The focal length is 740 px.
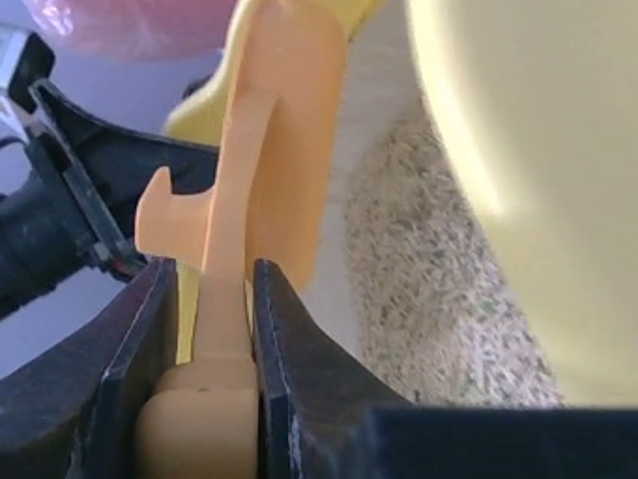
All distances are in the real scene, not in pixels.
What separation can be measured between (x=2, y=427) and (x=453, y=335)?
1.007 ft

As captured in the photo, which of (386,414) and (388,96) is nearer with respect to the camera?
(386,414)

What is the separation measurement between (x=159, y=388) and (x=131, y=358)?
1.2cm

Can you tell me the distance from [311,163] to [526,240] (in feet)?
0.256

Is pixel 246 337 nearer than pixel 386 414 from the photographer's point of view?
No

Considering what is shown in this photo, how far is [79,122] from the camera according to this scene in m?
0.355

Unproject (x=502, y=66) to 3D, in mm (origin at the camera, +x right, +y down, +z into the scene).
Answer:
(39, -38, 161)

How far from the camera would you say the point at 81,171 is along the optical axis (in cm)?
35.0

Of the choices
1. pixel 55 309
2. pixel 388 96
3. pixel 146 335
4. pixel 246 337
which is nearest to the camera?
pixel 146 335

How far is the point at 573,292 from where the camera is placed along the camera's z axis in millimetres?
140

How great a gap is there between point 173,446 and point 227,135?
110 mm

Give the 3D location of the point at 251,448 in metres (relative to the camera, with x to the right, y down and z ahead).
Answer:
(-0.008, 0.026, 0.092)

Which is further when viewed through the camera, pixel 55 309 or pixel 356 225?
pixel 55 309

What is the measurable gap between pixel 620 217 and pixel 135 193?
0.839ft

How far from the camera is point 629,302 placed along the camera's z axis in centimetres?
14.1

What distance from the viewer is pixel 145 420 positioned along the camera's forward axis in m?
0.090

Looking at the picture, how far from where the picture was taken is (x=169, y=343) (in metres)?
0.113

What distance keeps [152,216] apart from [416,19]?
8.1 cm

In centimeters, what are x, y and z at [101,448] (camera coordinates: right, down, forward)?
(-2.1, 2.0, 6.9)

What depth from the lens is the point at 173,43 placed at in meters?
0.490

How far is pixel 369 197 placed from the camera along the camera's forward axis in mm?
422

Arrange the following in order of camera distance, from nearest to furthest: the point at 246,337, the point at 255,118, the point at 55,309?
1. the point at 246,337
2. the point at 255,118
3. the point at 55,309

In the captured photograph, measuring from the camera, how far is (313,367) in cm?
9.0
